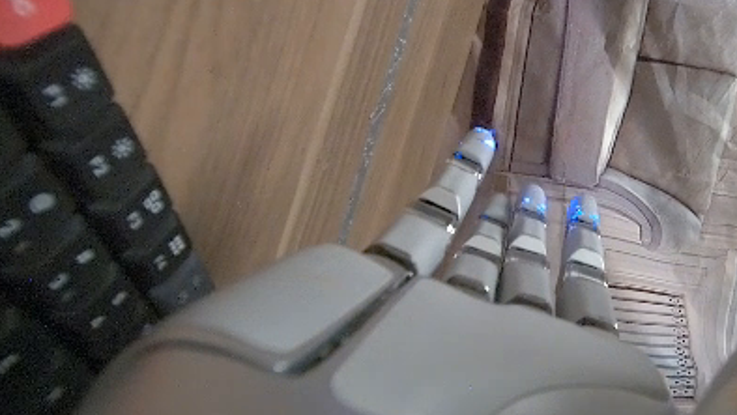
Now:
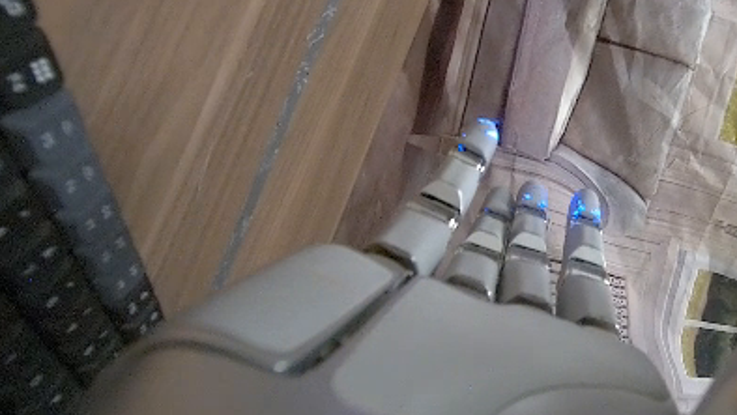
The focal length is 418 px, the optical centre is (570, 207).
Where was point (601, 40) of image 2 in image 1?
[641, 59]
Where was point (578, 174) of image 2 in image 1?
[628, 196]
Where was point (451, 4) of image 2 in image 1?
[493, 46]
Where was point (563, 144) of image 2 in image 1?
[611, 168]
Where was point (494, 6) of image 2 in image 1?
[534, 41]
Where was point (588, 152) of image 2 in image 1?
[636, 172]
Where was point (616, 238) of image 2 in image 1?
[670, 256]
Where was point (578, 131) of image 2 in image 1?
[625, 153]
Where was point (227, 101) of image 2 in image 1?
[309, 196]
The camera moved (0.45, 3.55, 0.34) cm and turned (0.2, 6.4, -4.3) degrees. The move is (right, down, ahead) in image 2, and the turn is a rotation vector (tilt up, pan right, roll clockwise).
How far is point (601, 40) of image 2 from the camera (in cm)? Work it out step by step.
Match in image 1: (641, 59)
Lens distortion: small, but non-square pixels can throw off triangulation
Depth ≈ 60.1 cm
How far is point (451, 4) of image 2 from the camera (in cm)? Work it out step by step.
Match in image 1: (493, 46)
Lens distortion: small, but non-square pixels can throw off triangulation
Depth ≈ 55.8 cm
